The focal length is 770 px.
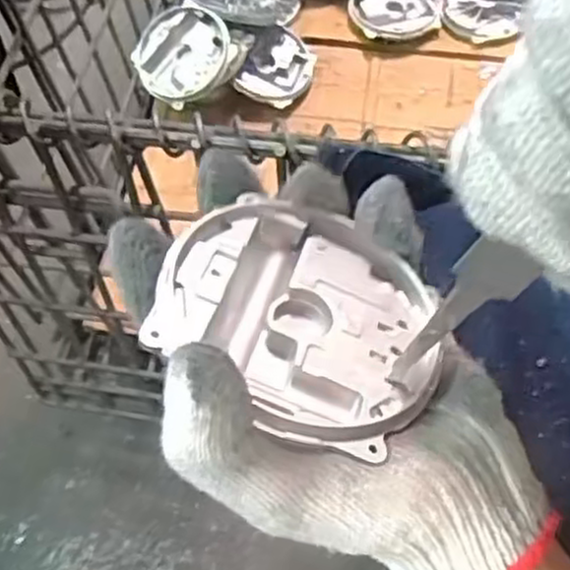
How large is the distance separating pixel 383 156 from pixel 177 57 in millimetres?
517

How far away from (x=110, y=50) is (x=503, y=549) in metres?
0.723

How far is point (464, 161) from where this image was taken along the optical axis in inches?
8.33

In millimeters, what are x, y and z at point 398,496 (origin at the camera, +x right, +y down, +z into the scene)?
(38, 71, 251)

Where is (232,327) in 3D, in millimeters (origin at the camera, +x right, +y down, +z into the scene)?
(-20, 17, 299)

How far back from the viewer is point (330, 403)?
27.4 centimetres

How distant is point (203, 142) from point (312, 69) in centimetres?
52.1

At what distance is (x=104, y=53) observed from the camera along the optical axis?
2.738 ft

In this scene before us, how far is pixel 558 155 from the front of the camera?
188 mm

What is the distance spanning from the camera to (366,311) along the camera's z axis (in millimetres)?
302

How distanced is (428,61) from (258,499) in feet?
2.631

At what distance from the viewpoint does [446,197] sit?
17.20 inches

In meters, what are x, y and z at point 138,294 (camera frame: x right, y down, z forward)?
(-0.053, 0.004, 0.283)

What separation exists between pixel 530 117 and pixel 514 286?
7.3cm

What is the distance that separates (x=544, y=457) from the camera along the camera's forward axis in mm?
359

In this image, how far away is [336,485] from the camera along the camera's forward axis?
0.818 ft

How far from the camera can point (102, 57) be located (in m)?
0.829
